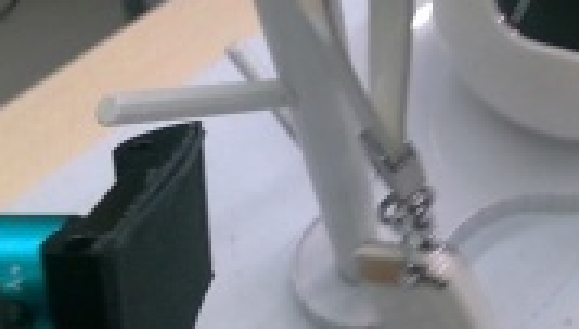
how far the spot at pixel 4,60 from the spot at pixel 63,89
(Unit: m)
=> Approximately 1.007 meters.
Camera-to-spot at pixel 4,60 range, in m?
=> Approximately 1.331 meters.
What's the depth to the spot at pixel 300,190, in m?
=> Approximately 0.327 meters.
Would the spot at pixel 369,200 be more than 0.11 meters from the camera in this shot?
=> Yes.
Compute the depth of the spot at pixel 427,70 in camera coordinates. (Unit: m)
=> Approximately 0.331 meters.
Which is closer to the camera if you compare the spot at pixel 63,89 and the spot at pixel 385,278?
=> The spot at pixel 385,278.
